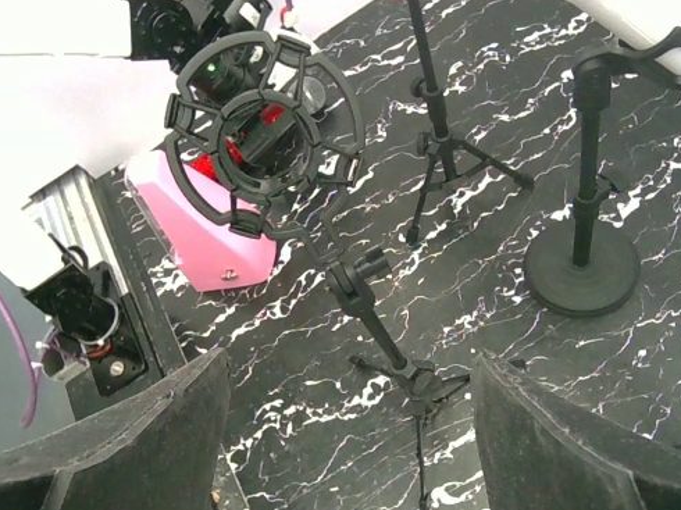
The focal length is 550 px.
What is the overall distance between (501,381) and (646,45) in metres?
0.263

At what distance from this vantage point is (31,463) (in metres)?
0.073

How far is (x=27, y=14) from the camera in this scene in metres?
0.464

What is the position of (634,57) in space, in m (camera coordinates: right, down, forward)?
(0.165, -0.111, 0.307)

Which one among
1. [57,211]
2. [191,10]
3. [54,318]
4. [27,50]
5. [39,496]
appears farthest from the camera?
[57,211]

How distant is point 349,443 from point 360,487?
4.5 cm

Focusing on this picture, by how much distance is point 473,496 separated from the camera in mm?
500

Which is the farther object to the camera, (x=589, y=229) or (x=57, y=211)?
(x=57, y=211)

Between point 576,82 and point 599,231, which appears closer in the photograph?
point 576,82

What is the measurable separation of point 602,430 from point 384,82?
2.480 feet

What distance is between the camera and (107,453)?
0.079 metres

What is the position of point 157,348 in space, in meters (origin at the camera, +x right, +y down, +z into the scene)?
(-0.234, 0.120, 0.697)

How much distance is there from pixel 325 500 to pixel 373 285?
24.3 centimetres

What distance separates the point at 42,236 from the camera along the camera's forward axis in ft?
1.938

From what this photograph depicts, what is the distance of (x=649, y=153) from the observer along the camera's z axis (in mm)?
616

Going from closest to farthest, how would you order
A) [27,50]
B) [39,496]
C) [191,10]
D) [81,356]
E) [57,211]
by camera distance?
[39,496], [27,50], [191,10], [81,356], [57,211]

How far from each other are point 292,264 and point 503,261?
257 mm

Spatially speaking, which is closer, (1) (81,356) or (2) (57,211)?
(1) (81,356)

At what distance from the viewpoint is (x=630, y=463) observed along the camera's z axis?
0.072m

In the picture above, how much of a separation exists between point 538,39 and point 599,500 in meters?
0.785

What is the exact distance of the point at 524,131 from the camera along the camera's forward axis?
682mm

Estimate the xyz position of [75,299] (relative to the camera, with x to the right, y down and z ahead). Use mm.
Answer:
(-309, 52, 638)

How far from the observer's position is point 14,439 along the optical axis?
0.676m
